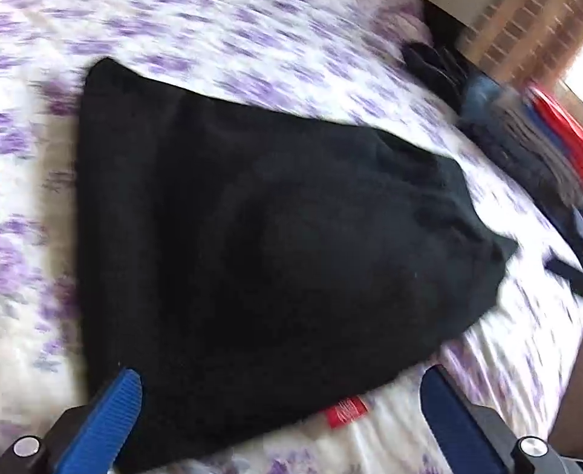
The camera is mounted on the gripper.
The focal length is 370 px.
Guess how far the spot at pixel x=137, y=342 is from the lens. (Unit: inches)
Its depth is about 5.1 inches.

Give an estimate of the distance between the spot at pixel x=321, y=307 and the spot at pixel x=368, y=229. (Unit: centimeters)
Close to 6.2 centimeters.

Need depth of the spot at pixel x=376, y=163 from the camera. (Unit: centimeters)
Maybe 25.1 centimeters.

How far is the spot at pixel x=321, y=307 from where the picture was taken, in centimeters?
Estimated at 16.3 centimeters.

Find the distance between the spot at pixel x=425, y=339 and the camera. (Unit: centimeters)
Maybe 17.1 centimeters.

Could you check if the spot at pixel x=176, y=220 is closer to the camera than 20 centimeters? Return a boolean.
true

